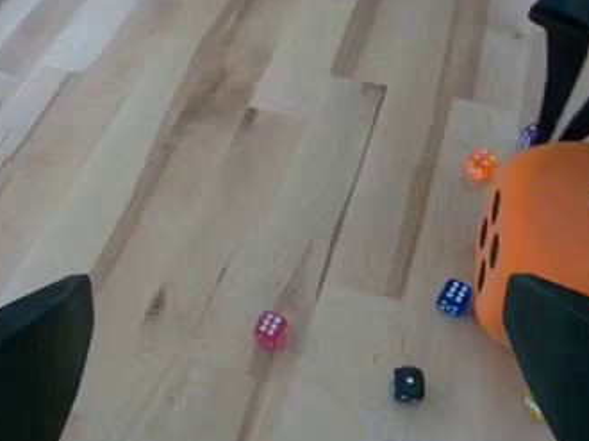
How far to the left or right of where the gripper is pointing is the orange die at (481, 161)?
Right: 12.8 centimeters.
Along the approach axis, how far is the orange die at (481, 161) ahead of the jaws?
23.5 centimeters.
